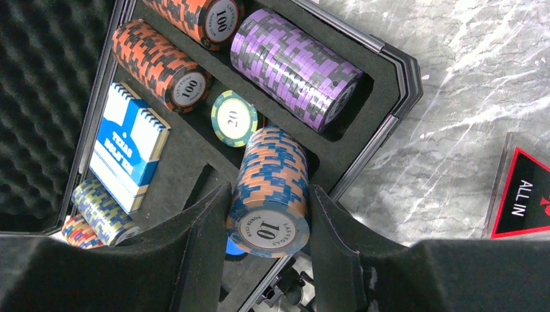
### depth of the spot at pixel x=434, y=210
I need it in millimeters. Tell me briefly.
Roughly 185 mm.

### Distance from camera: which is greater, the spot at pixel x=462, y=38 or the spot at pixel x=179, y=133? Tell me briefly.
The spot at pixel x=179, y=133 is the more distant one.

### How far off is the spot at pixel x=333, y=205 from whoever took this picture in millimeters? Tell me briefly.
That's 112 mm.

### Nearer to camera: the spot at pixel x=404, y=67, or the spot at pixel x=142, y=260? Tell me briefly.
The nearer one is the spot at pixel x=142, y=260.

### Please estimate how far the spot at pixel x=404, y=67 lies from the spot at pixel x=179, y=133. I need it in millimeters. Tell me briefly.
roughly 155 mm

